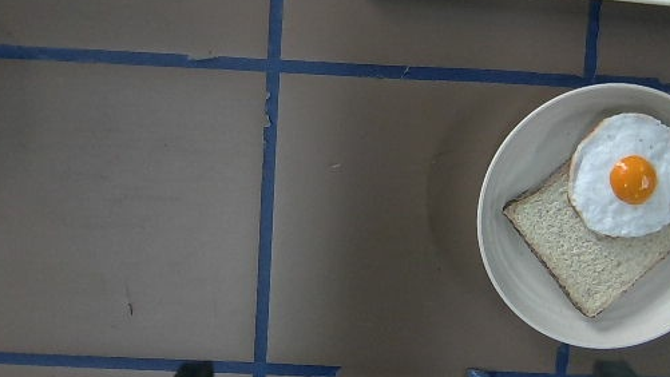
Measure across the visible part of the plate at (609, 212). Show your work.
Physical size ≈ 20.1 cm
Edge pixels: (609, 84), (609, 348)
Size in pixels = 348 − 84 = 264 px
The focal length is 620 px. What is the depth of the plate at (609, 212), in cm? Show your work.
Distance from the camera = focal length × physical size / size in pixels = 620 × 20.1 / 264 = 47.2 cm
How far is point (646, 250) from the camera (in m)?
0.472
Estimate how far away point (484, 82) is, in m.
0.475
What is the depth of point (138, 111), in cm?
47.4
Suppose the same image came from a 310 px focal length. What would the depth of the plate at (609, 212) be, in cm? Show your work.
Distance from the camera = focal length × physical size / size in pixels = 310 × 20.1 / 264 = 23.6 cm
